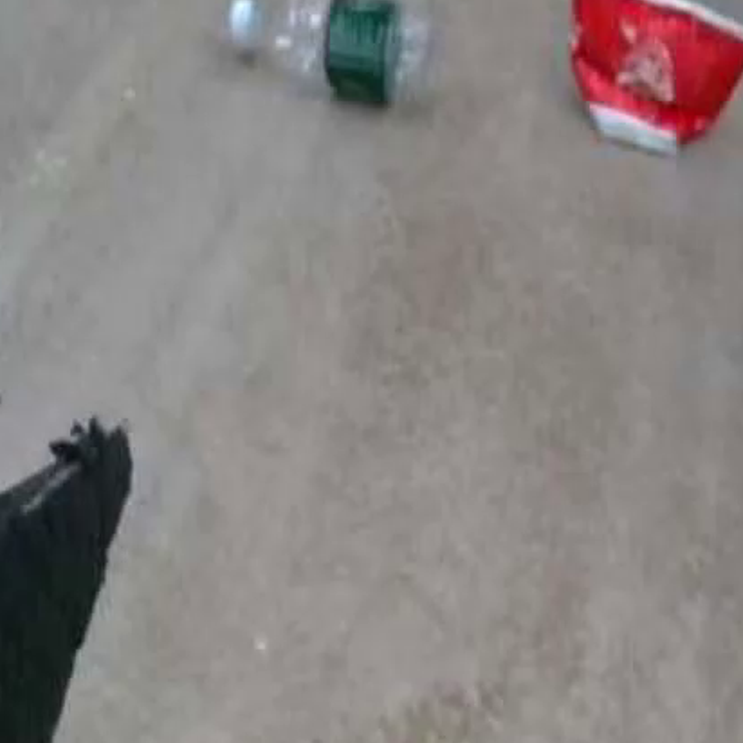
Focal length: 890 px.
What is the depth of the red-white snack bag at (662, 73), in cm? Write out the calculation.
Physical span ≈ 13.8 cm
Endpoints: (573, 37), (727, 100)
Span in the image = √((727 − 573)² + (100 − 37)²) = 166 px
Depth = focal length × physical span / span in the image = 890 × 13.8 / 166 = 74.0 cm
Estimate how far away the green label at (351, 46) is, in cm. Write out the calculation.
Physical span ≈ 5.7 cm
Endpoints: (326, 43), (396, 53)
Span in the image = √((396 − 326)² + (53 − 43)²) = 71 px
Depth = focal length × physical span / span in the image = 890 × 5.7 / 71 = 71.5 cm
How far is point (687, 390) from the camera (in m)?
0.627
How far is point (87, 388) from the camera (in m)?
0.570
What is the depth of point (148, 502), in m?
0.530
